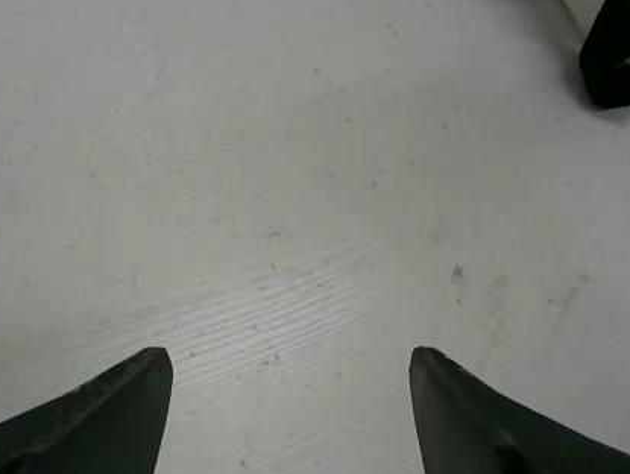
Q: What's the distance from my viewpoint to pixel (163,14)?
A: Around 38.0 cm
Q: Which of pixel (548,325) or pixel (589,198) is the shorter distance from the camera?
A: Pixel (548,325)
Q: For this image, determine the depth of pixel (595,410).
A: Around 35.9 cm
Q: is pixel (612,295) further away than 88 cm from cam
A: No
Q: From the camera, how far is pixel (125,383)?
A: Around 11.6 cm
